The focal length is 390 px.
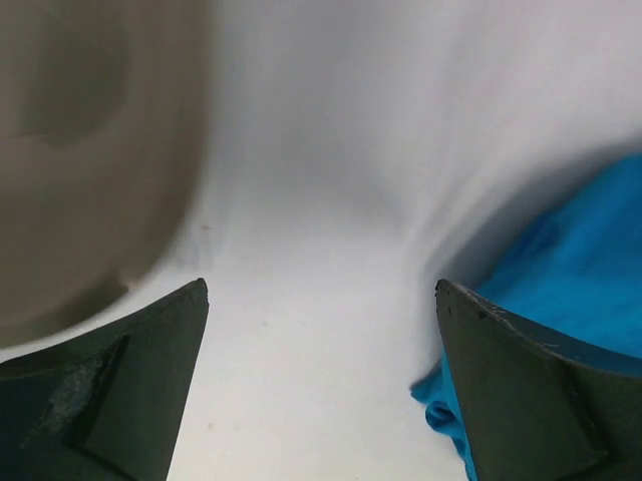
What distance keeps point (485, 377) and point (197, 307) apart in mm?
95

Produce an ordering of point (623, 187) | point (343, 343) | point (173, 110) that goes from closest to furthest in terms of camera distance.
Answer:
point (173, 110)
point (623, 187)
point (343, 343)

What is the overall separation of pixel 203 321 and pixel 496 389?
0.327ft

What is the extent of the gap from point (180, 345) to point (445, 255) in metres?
0.119

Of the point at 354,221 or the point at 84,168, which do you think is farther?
the point at 354,221

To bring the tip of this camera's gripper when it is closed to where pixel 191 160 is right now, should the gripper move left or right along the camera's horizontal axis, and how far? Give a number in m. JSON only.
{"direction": "left", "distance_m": 0.045}

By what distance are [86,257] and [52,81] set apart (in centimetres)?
6.4

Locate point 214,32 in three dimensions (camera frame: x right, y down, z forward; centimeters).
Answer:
(-3.4, -6.5, 11.9)

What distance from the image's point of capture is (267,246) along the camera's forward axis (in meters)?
0.161

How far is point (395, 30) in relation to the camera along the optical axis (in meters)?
0.128

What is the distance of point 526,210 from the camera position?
0.175 m

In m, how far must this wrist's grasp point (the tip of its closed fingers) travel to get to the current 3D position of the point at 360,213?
0.036

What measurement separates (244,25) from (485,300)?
4.42 inches

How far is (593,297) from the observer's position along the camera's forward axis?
0.154m

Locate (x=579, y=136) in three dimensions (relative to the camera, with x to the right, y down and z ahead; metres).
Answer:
(0.105, -0.044, 0.160)

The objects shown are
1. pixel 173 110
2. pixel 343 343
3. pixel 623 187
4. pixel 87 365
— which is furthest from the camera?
pixel 343 343

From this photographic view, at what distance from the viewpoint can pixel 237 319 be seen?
178mm

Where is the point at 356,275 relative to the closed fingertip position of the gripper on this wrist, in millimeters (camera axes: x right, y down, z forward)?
(16, -4, 28)

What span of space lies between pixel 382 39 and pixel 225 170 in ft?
0.230

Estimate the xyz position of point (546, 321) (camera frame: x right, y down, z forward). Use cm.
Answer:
(9.1, 3.2, 15.9)

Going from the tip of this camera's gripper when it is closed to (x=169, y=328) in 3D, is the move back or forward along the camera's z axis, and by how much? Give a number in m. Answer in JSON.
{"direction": "back", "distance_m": 0.036}

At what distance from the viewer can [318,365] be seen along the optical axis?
0.203m

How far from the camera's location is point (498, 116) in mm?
149

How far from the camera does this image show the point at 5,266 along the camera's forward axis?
14.6 cm

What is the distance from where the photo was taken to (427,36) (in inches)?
5.12

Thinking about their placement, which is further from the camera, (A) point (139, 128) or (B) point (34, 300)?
(B) point (34, 300)
